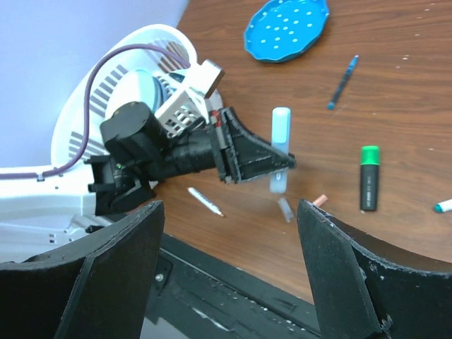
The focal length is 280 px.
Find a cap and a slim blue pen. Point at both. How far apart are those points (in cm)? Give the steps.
Cap: at (369, 152), depth: about 44.5 cm
Slim blue pen: at (354, 63), depth: about 52.5 cm
Gap in the image plane: about 17.6 cm
Depth gap = 52.5 - 44.5 = 8.0 cm
Straight-line distance = sqrt(gap in the image plane^2 + depth gap^2) = sqrt(17.6^2 + 8.0^2) = 19.3 cm
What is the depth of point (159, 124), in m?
0.35
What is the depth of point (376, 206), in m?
0.42
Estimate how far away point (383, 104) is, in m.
0.48
